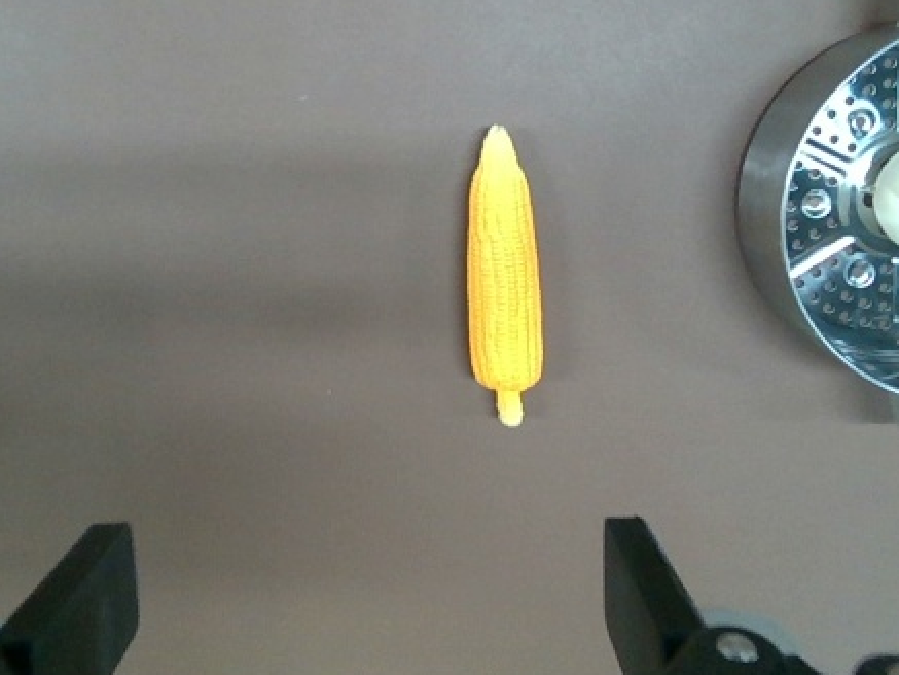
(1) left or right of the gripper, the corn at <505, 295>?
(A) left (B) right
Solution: (B)
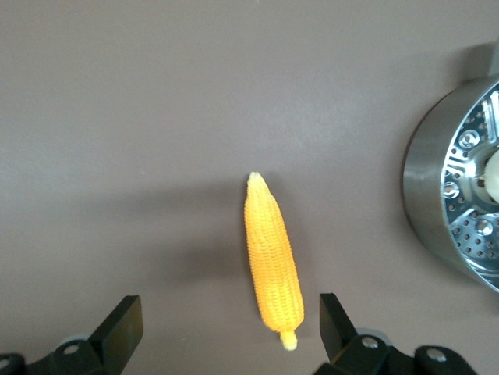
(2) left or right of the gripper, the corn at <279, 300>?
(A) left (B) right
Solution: (B)
